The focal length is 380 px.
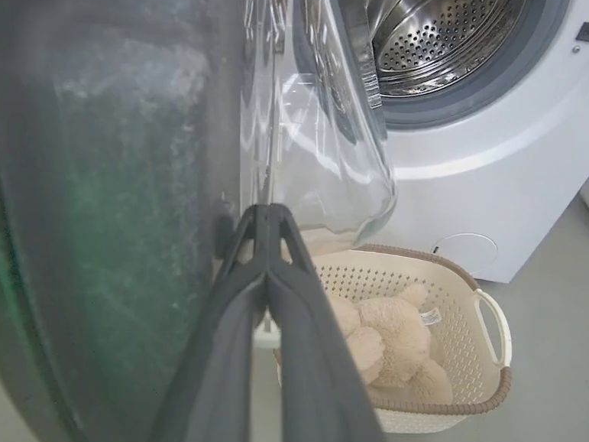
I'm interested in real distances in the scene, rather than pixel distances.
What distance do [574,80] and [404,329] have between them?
400 mm

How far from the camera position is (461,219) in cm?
64.2

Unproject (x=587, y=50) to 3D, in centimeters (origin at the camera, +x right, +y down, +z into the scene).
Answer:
(36.4, -21.1, 45.3)

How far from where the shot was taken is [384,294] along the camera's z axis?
0.640 meters

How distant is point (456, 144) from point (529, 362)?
396mm

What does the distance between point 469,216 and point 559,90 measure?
0.227 m

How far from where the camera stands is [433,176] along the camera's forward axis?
591mm

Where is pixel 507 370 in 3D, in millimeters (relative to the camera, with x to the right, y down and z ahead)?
(256, 180, 471)

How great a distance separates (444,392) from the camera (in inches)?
20.46

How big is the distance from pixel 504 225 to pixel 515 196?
0.061 m

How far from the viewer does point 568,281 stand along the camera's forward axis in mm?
799

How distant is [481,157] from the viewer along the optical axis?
1.861 feet

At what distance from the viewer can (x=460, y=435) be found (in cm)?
56.0

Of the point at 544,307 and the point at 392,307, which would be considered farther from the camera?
the point at 544,307

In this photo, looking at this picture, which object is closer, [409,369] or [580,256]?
[409,369]

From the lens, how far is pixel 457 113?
53.5 cm

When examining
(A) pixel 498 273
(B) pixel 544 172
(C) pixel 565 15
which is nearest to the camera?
(C) pixel 565 15

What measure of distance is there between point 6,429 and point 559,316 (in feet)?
3.073

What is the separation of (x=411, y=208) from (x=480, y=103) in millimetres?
196

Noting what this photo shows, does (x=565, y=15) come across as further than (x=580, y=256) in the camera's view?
No

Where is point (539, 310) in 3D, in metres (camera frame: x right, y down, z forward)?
(0.464, 0.169, 0.737)

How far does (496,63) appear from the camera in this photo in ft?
1.635

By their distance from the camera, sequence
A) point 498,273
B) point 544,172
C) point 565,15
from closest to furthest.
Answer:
point 565,15
point 544,172
point 498,273
